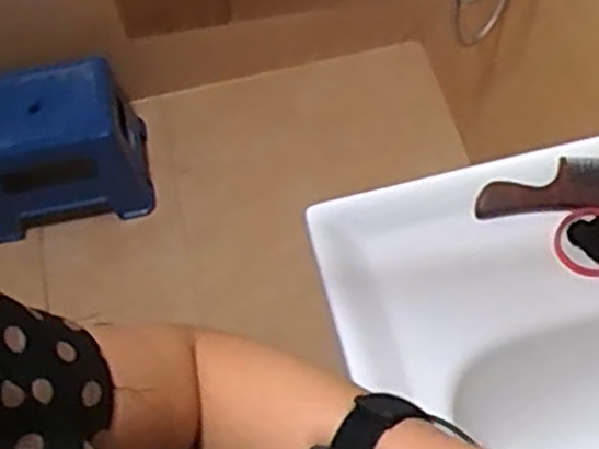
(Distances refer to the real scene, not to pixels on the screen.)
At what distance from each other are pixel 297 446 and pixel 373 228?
15.39 inches

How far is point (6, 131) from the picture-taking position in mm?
1545

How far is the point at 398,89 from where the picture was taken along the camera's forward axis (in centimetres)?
180.4

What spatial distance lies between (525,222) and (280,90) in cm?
116.4

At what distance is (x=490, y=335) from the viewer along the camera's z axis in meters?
0.725

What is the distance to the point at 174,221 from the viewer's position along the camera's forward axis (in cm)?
174.6

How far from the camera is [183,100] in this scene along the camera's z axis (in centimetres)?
185.7

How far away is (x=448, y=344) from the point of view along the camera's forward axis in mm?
719

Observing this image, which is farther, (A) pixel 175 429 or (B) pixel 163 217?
(B) pixel 163 217

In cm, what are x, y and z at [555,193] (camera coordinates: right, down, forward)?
(24.0, -2.9, 76.1)

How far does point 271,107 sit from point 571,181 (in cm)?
113.7

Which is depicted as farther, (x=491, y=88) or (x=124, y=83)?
(x=124, y=83)

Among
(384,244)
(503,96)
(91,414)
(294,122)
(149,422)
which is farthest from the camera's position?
(294,122)

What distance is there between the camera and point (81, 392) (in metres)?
0.326

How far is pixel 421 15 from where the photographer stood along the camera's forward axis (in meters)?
1.883

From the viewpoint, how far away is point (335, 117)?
5.882ft

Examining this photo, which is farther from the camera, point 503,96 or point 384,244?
point 503,96

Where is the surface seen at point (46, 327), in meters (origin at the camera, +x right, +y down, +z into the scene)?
(-0.104, 0.043, 0.337)

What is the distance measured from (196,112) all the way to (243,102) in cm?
10.9

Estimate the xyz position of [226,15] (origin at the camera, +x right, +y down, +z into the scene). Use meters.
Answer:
(-0.042, -0.118, 0.462)

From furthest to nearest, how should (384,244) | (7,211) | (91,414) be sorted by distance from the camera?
1. (7,211)
2. (384,244)
3. (91,414)

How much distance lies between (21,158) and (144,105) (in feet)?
1.299

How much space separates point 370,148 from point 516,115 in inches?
16.08
